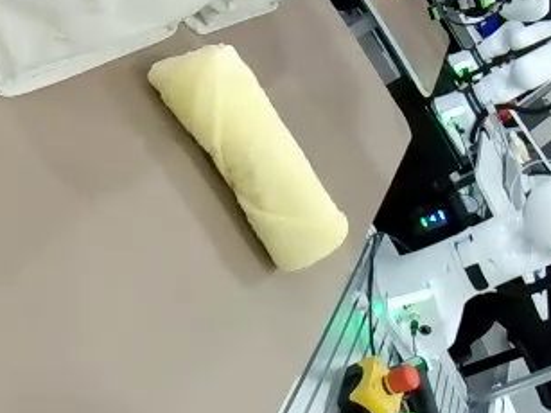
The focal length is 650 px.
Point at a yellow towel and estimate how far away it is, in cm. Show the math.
Position in the image: (248, 153)
Edges: (185, 55), (324, 258)
Size in pixels = √((324 − 185)² + (258 − 55)²) = 246 px
Physical size ≈ 21.4 cm
Distance from the camera = focal length × physical size ÷ size in pixels = 650 × 21.4 ÷ 246 = 56.5 cm
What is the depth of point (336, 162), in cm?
81.9
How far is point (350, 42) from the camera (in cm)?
110.4
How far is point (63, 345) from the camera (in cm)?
39.2
